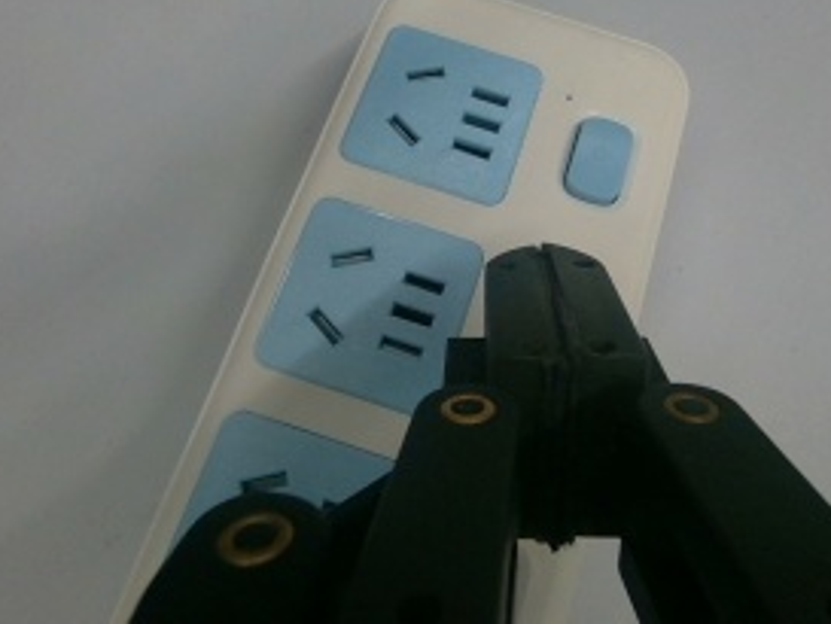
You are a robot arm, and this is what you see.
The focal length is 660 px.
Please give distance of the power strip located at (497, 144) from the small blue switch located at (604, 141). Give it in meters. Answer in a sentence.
The real-world distance between the power strip located at (497, 144) and the small blue switch located at (604, 141) is approximately 0.022 metres.

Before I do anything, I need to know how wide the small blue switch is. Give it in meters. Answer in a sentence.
From the image, the width of the small blue switch is estimated at 0.012 metres.

